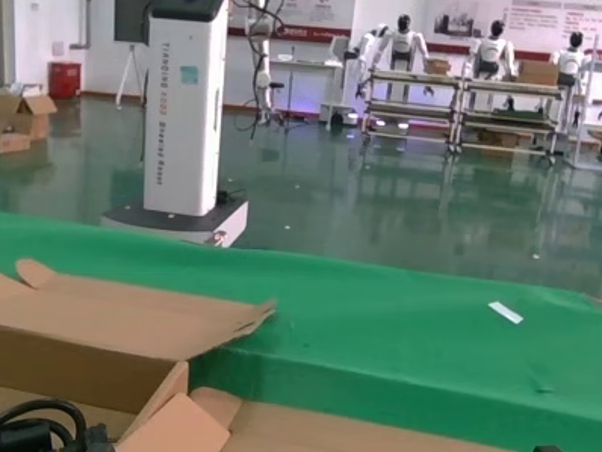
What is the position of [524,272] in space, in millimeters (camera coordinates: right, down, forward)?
(1116, 234, 3011)

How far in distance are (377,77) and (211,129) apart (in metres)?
3.550

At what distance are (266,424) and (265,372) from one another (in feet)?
0.188

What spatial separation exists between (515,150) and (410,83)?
3.917 ft

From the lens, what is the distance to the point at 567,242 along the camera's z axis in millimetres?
3513

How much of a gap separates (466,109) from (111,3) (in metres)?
4.042

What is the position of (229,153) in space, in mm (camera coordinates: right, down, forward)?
(-608, -613, 4983)

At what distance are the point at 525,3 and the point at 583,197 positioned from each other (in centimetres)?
247.4

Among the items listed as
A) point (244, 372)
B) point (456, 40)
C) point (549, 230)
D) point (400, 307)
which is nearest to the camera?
point (244, 372)

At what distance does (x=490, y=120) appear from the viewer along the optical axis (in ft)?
18.738

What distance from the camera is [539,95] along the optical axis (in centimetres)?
555.2

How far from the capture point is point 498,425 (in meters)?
0.481

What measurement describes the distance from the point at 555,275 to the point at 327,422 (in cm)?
281.3

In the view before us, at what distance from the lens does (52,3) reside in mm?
6285

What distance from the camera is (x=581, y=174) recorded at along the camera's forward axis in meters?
5.252

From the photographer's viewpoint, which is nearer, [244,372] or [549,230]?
[244,372]

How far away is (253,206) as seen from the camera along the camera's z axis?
145.27 inches

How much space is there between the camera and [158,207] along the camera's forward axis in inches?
103.66

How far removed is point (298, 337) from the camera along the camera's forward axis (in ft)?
1.923

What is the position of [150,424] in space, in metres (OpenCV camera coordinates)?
(-0.091, 0.120, 0.357)

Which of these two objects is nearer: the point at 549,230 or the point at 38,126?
the point at 549,230

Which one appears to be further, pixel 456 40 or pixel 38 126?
pixel 456 40

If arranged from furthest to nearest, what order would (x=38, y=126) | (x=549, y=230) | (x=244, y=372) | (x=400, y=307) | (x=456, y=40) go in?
(x=456, y=40), (x=38, y=126), (x=549, y=230), (x=400, y=307), (x=244, y=372)
